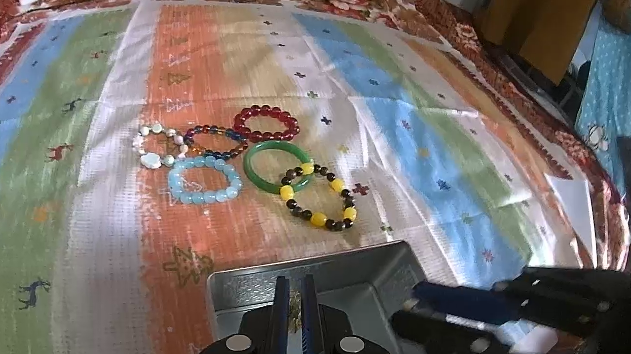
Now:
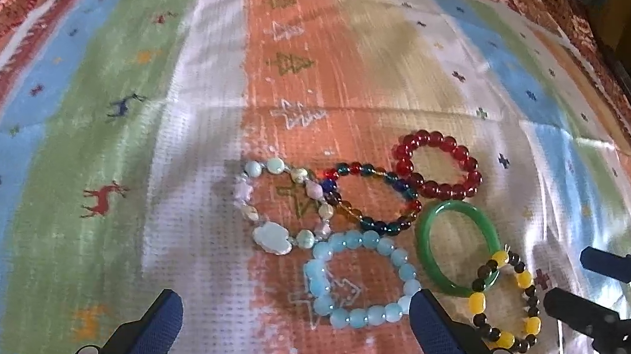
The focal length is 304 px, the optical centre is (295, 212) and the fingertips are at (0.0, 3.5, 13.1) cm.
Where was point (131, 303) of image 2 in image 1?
[69, 199]
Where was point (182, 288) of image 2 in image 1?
[99, 188]
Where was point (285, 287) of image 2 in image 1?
[157, 185]
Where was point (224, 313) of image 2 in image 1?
[120, 198]
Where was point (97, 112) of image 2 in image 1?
[55, 110]
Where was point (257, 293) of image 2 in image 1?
[140, 188]
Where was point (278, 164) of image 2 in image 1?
[159, 128]
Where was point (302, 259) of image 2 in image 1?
[167, 171]
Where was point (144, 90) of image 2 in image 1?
[85, 96]
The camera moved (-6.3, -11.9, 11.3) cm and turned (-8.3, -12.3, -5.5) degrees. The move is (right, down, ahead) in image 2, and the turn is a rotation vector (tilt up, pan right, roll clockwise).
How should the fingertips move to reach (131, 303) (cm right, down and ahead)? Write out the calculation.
Same point in image 1: (69, 199)
Lens distortion: too large to triangulate
Depth ≈ 14.9 cm
Right of the camera ≈ -9.3 cm
Down from the camera ≈ 5.2 cm
Offset = (right, down, depth) - fingertips = (-9.3, 5.2, 14.9) - (0.0, 3.5, 13.1) = (-9.3, 1.7, 1.8) cm
Between the fingers? no
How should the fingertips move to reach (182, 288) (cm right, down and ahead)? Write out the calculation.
Same point in image 1: (99, 188)
Lens distortion: too large to triangulate
Depth ≈ 15.8 cm
Right of the camera ≈ -6.3 cm
Down from the camera ≈ 4.3 cm
Offset = (right, down, depth) - fingertips = (-6.3, 4.3, 15.8) - (0.0, 3.5, 13.1) = (-6.3, 0.8, 2.7) cm
Between the fingers? no
